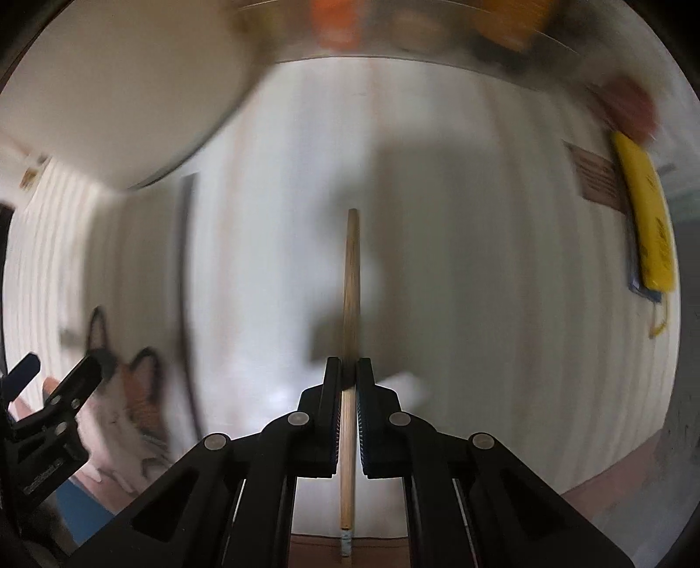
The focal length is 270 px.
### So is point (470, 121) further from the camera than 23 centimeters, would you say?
No.

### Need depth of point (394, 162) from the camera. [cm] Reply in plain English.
12.1 centimeters from the camera.

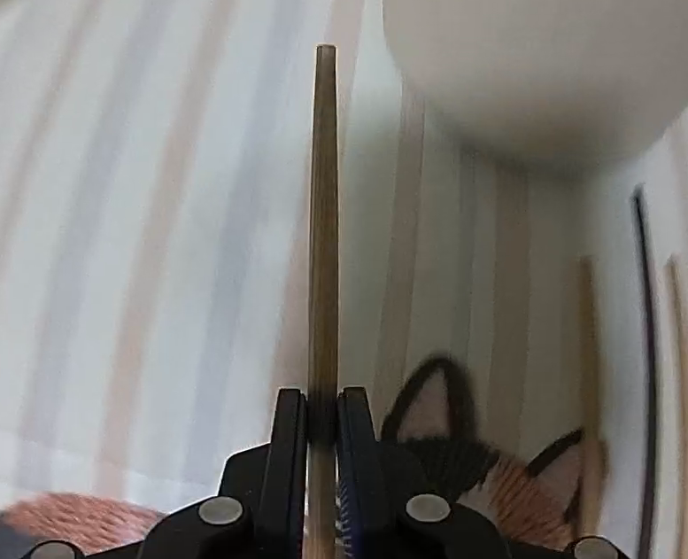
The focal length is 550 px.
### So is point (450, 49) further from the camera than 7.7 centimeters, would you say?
Yes.

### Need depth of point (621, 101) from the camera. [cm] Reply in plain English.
16.2 centimeters from the camera.

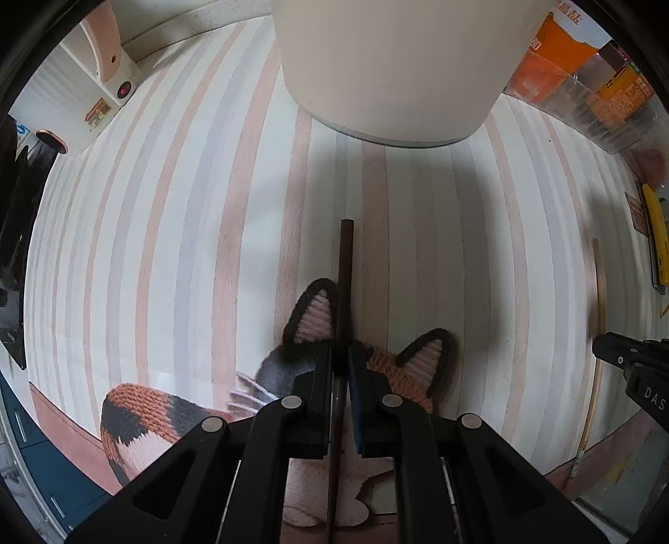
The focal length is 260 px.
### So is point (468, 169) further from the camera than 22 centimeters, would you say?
No.

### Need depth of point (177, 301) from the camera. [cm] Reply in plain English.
12.5 centimeters from the camera.

